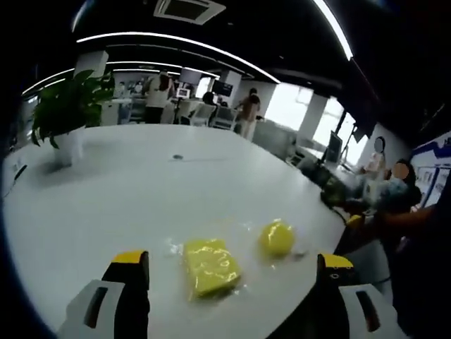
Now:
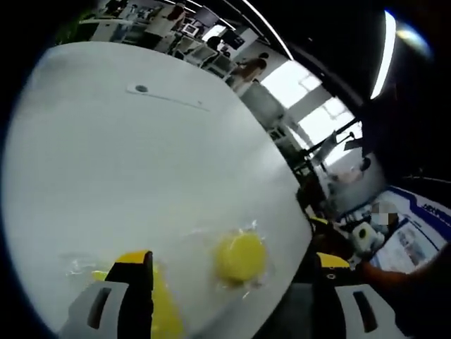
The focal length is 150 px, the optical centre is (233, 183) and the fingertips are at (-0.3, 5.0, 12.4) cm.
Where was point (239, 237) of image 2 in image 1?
[277, 225]
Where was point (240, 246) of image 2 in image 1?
[278, 230]
